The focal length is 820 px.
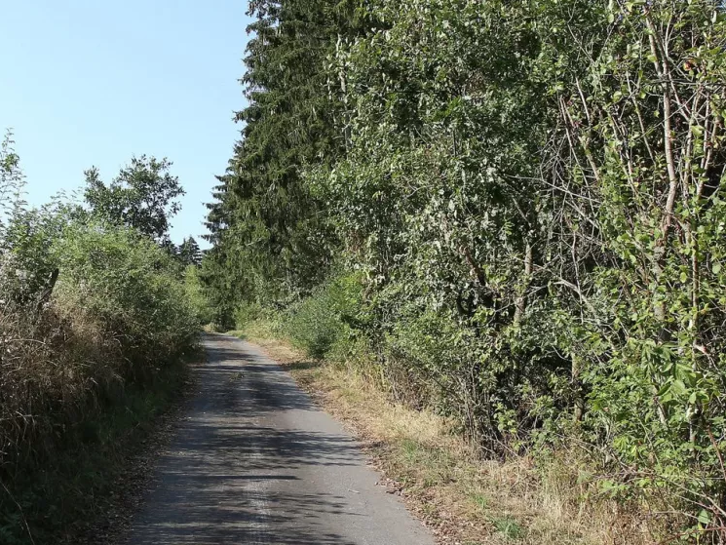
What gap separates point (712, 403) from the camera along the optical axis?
5.68m

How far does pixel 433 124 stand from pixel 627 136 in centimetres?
443

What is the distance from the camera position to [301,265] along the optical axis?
1216 inches

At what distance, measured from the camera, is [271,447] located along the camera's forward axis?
42.5 feet

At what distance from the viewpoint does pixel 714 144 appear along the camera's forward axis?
6241 millimetres

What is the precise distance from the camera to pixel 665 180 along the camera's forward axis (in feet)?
22.8

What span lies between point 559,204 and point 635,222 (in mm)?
3094

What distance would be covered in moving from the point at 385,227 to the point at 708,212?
28.1 feet

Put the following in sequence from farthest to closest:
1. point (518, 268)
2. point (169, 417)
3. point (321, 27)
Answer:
1. point (321, 27)
2. point (169, 417)
3. point (518, 268)

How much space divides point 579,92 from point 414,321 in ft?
18.8

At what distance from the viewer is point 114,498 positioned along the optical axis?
912 cm

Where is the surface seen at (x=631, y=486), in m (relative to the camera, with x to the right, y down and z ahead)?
(1.92, 1.57, 6.34)

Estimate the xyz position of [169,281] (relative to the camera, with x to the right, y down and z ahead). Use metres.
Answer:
(-5.83, 0.26, 23.91)

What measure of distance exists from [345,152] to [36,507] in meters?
15.6

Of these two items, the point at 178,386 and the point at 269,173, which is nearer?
the point at 178,386

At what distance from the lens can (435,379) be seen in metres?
14.0

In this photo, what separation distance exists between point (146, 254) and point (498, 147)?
41.3 ft

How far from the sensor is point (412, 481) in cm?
1107

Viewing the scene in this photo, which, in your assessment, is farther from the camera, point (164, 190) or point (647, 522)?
point (164, 190)

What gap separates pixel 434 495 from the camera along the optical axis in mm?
10287

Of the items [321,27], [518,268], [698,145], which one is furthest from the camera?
[321,27]

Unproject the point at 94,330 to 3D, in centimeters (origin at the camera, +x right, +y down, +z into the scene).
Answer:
(-458, 99, 1338)

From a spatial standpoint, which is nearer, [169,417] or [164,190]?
[169,417]
